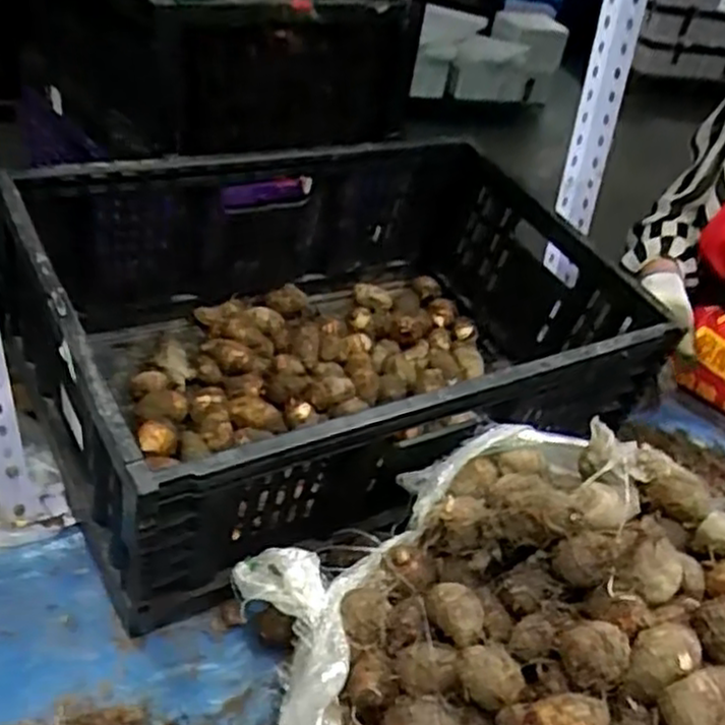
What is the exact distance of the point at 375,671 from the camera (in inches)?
19.95

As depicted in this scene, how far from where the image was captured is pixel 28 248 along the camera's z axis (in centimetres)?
66.1

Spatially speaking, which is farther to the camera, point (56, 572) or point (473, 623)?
point (56, 572)

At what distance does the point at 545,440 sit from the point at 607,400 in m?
0.254

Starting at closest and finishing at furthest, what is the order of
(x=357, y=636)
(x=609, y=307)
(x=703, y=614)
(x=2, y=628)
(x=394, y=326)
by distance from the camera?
(x=703, y=614)
(x=357, y=636)
(x=2, y=628)
(x=609, y=307)
(x=394, y=326)

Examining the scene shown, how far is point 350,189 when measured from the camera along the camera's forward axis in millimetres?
950

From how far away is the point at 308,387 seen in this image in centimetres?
85.4

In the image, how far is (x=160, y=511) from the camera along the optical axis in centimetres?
53.8

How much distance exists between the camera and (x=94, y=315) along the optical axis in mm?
898

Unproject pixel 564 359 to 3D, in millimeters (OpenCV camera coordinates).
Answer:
(184, 0, 714)

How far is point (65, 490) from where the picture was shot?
74.8 centimetres

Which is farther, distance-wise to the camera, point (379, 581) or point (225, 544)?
point (225, 544)

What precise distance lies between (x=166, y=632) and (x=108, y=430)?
23.3 cm

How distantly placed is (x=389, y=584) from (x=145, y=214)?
526 mm

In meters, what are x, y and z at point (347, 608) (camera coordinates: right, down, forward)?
(-0.011, 0.179, 0.533)

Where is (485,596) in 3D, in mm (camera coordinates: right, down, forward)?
(86, 164, 522)

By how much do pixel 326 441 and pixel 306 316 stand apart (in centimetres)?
36.9

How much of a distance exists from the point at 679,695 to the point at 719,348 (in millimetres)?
684

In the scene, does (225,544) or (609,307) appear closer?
(225,544)

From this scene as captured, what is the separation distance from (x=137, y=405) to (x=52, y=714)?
34.1 centimetres

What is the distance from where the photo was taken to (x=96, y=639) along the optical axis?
639 millimetres

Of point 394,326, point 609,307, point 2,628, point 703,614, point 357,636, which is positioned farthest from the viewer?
point 394,326

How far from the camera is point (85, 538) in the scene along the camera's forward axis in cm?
72.2
